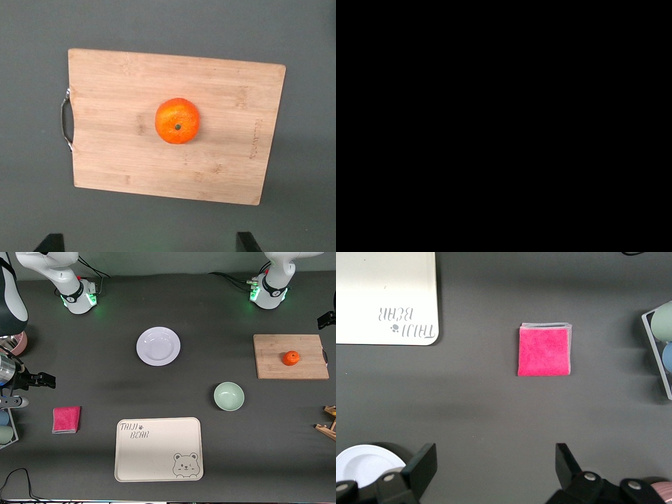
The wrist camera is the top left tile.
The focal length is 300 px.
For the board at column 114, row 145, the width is 32.6 cm.
